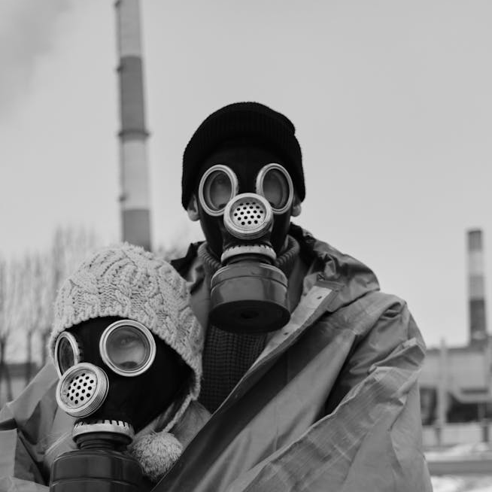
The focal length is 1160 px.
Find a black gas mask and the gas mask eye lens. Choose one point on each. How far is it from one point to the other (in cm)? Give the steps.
Black gas mask: pixel (109, 416), depth ≈ 141.5 cm
Gas mask eye lens: pixel (127, 347), depth ≈ 143.6 cm
Offset in the image plane ≈ 8.7 cm
Depth offset = 143.6 - 141.5 = 2.1 cm
Total distance = √(offset in the image plane² + depth offset²) = √(8.7² + 2.1²) = 8.9 cm
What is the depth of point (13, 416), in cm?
162.1
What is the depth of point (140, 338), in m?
1.44
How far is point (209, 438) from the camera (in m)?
1.47
